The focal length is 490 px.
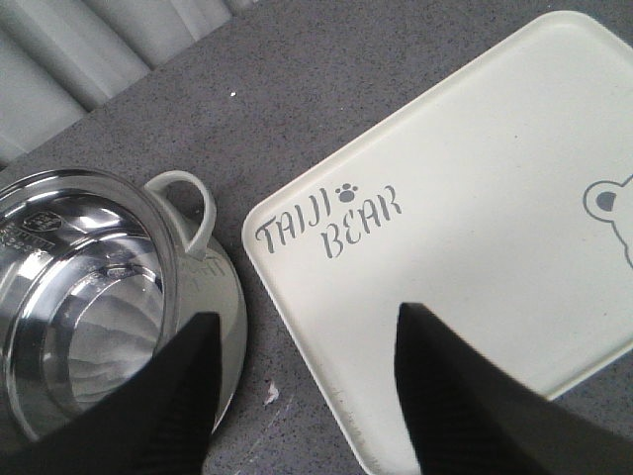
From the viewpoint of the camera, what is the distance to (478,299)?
1.272 feet

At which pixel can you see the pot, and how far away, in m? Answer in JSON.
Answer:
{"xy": [79, 287], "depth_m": 0.449}

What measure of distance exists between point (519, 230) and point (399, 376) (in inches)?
12.68

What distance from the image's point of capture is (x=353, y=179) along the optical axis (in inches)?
18.09

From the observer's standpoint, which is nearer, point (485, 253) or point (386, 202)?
point (485, 253)

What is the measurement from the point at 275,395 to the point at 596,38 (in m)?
0.42

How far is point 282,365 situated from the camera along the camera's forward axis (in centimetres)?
41.4

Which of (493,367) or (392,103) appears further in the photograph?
(392,103)

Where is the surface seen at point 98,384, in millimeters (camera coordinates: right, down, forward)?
(-178, 146, 425)

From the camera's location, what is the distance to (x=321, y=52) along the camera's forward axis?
1.768 ft

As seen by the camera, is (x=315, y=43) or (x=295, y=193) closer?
(x=295, y=193)

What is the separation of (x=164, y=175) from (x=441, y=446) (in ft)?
1.04

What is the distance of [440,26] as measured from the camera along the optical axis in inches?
19.92

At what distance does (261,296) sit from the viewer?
444 millimetres

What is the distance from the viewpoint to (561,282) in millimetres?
375

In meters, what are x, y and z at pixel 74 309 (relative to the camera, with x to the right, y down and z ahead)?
(-0.209, 0.085, 0.447)

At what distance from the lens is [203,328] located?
4.06 inches

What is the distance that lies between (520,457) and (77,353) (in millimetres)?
451
